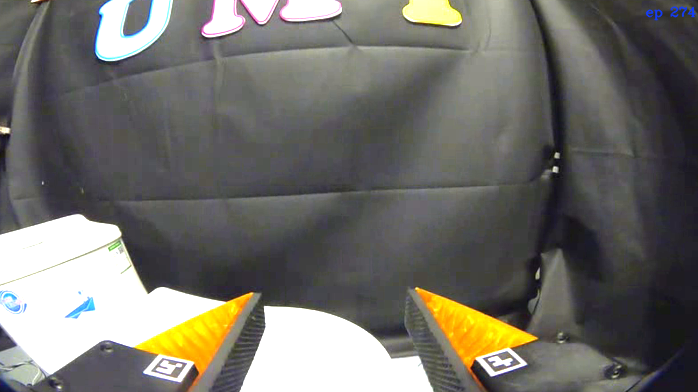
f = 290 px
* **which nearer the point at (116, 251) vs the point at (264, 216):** the point at (116, 251)
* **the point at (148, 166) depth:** 24.6in
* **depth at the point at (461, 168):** 26.7in
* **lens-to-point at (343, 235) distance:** 27.4in
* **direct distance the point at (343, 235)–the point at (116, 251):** 20.2in
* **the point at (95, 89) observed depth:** 21.9in
